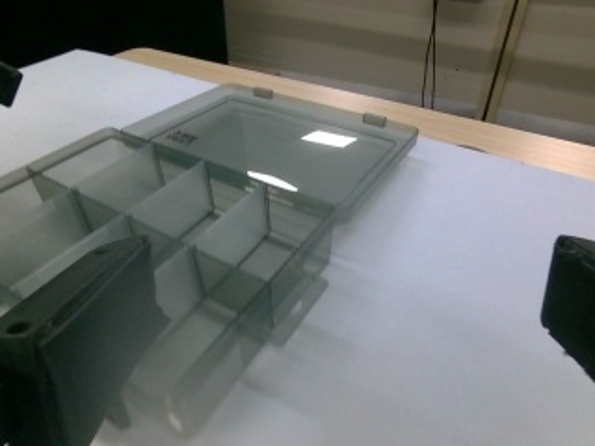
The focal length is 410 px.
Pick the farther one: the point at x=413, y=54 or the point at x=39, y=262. the point at x=413, y=54
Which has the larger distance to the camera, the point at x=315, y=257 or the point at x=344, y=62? the point at x=344, y=62
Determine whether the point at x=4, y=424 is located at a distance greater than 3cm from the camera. yes
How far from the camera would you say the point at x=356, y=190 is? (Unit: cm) 27.3cm
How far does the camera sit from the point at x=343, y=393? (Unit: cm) 18.3cm
